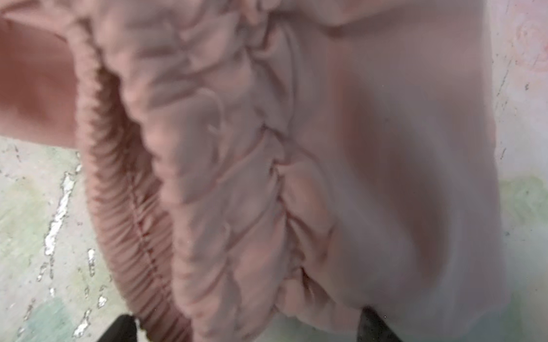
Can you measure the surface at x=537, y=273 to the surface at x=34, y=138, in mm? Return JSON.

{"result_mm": 283}

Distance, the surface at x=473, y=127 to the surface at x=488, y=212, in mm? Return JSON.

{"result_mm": 46}

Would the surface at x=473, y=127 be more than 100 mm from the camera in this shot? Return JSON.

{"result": true}

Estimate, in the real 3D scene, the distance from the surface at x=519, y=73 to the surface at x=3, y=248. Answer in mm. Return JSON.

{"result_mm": 288}

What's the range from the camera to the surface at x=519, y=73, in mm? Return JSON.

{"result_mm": 214}

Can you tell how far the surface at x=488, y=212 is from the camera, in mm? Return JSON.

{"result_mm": 207}

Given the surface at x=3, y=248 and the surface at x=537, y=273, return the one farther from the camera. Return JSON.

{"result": "surface at x=537, y=273"}

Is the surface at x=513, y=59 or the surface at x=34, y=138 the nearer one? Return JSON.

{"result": "surface at x=34, y=138"}

